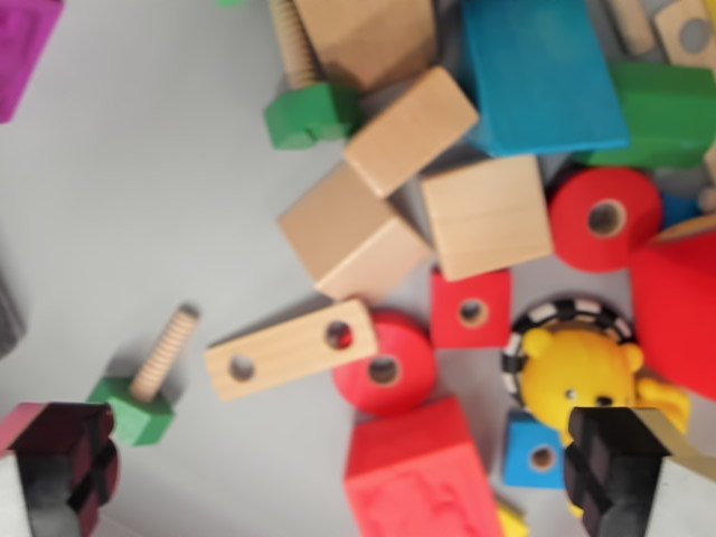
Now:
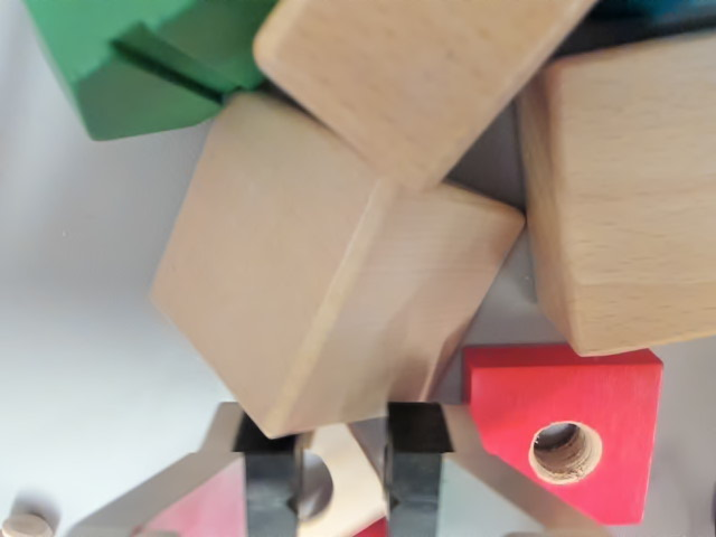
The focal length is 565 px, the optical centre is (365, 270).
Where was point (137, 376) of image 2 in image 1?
[252, 252]
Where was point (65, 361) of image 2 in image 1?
[222, 240]
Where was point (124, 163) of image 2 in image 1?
[269, 158]
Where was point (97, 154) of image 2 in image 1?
[259, 153]
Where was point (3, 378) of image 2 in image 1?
[192, 243]
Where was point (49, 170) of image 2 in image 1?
[238, 156]
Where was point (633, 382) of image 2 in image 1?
[465, 282]
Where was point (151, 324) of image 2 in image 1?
[264, 229]
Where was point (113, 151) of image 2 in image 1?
[266, 153]
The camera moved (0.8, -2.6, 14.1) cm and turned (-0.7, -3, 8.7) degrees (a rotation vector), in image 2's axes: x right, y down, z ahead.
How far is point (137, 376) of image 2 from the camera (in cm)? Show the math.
Match in image 1: (252, 252)
Lens distortion: small
With the camera's turn undone = (252, 252) rotated by (0.7, 3, -8.7) degrees = (280, 260)
Parallax in x = 280 - 137 = 143 px
Pixels from centre = 280 - 365 = -85 px
Depth = (focal length × move right - pixels from centre × move ahead) / parallax = (565 × 0.8 - (-85) × 14.1) / 143 = (452 - (-1198.5)) / 143 = 1650.5 / 143 = 11.5 cm
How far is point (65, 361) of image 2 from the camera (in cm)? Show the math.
Match in image 1: (222, 240)
Lens distortion: small
With the camera's turn undone = (222, 240) rotated by (0.7, 3, -8.7) degrees = (250, 253)
Parallax in x = 250 - 65 = 185 px
Pixels from centre = 250 - 365 = -115 px
Depth = (focal length × move right - pixels from centre × move ahead) / parallax = (565 × 0.8 - (-115) × 14.1) / 185 = (452 - (-1621.5)) / 185 = 2073.5 / 185 = 11.2 cm
